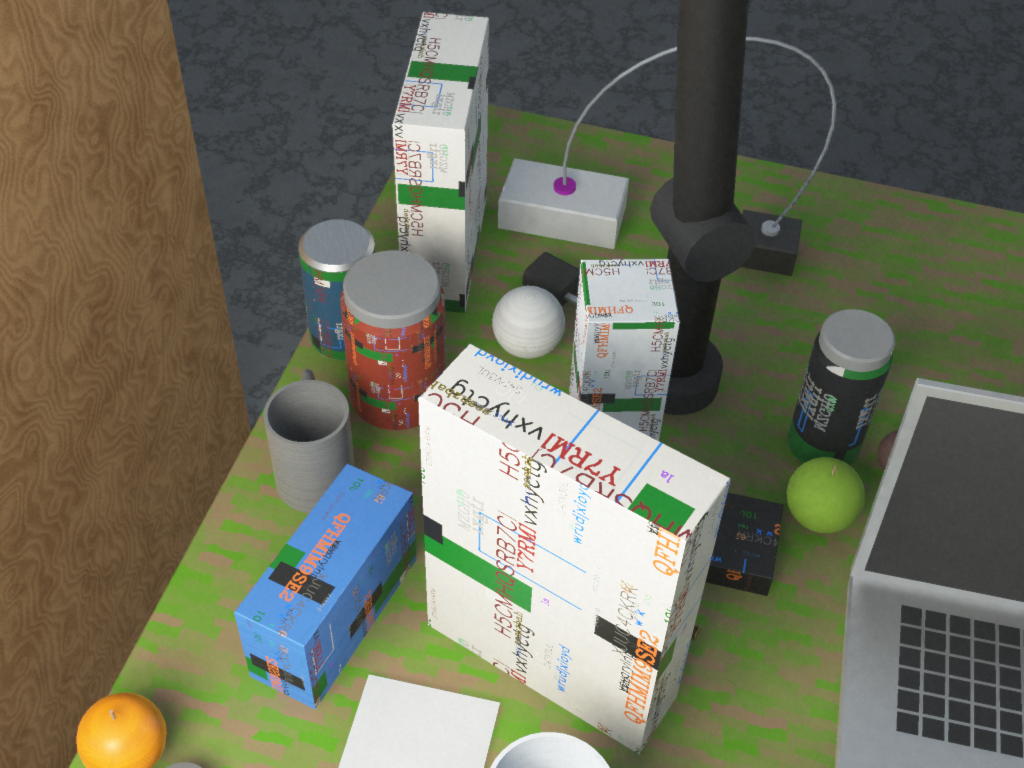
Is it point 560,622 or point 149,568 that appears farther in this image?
point 149,568

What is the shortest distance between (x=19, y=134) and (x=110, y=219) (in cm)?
22.5

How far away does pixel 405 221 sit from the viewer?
120.0 cm

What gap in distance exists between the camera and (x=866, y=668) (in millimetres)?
1030

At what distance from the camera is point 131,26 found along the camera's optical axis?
1467 mm

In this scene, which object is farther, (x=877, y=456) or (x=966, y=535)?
(x=877, y=456)

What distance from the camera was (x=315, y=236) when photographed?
3.836 feet

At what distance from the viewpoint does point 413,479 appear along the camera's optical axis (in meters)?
1.152

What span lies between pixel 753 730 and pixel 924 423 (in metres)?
0.263

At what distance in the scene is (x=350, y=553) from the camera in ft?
3.242

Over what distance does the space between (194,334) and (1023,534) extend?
3.827ft

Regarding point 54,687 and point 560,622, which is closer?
point 560,622

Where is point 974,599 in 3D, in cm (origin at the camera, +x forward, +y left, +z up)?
(107.3, -37.0, -17.3)

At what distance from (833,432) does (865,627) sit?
0.544 ft

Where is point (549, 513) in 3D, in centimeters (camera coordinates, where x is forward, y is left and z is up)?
(84.6, -2.4, -8.2)

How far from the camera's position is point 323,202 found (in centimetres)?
249.8

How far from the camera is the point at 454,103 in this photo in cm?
113.8

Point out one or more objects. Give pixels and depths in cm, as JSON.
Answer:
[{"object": "box", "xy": [625, 340], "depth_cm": 98.3}, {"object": "can", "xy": [327, 277], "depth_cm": 115.3}]
